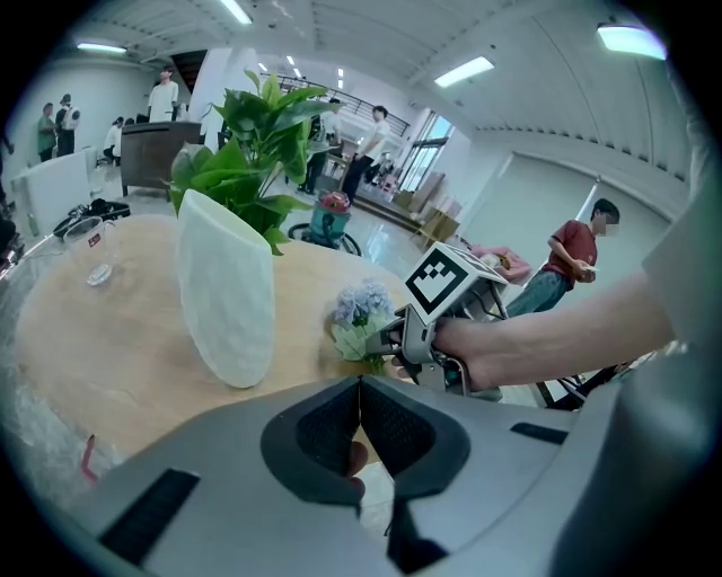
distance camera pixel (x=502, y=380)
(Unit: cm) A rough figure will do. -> 11 cm
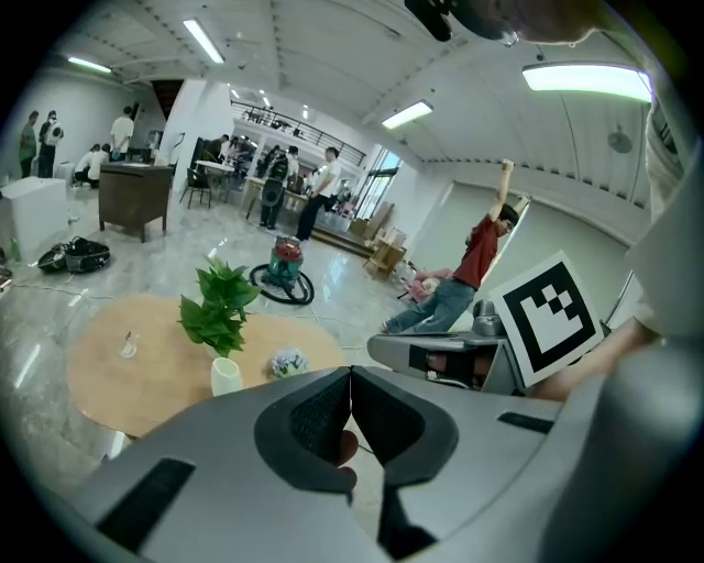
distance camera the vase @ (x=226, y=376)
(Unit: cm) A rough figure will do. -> 25 cm
